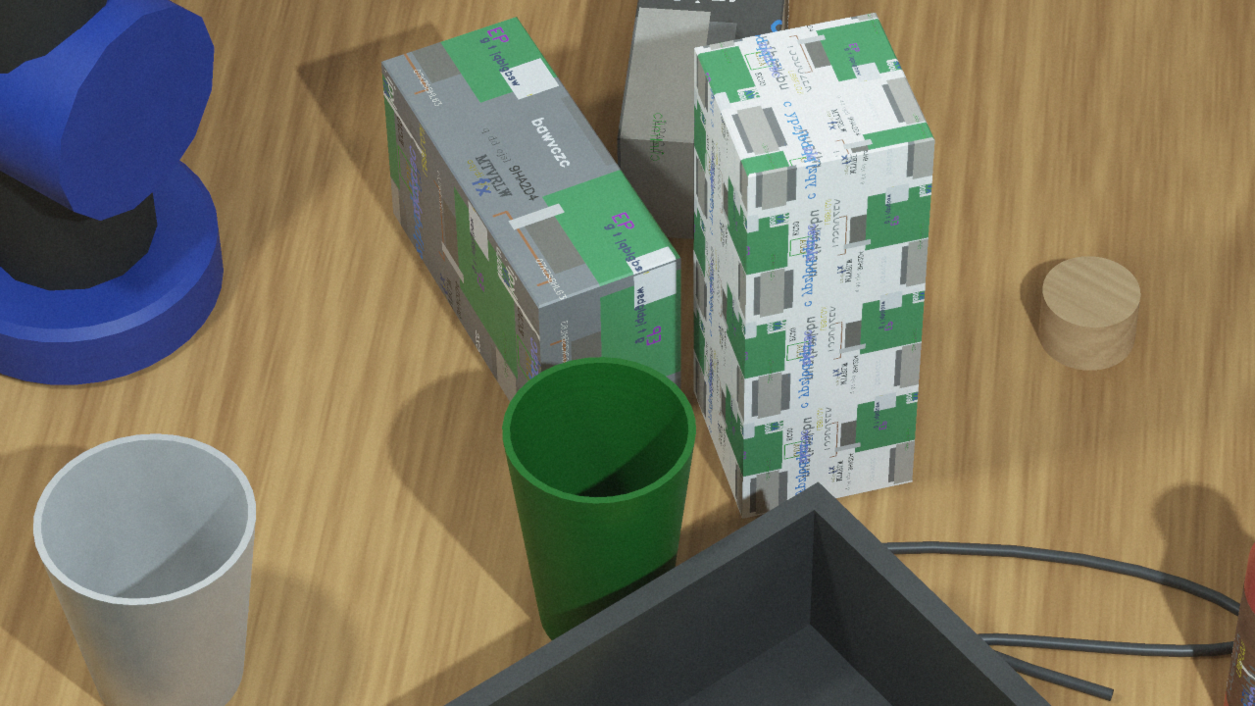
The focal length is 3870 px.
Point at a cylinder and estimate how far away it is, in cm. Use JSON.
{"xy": [1088, 313], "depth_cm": 164.4}
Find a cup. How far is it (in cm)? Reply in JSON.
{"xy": [149, 548], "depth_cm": 154.7}
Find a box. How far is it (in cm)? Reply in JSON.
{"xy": [525, 211], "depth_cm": 159.4}
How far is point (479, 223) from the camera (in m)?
1.597
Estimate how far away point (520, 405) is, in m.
1.502
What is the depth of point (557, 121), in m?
1.630
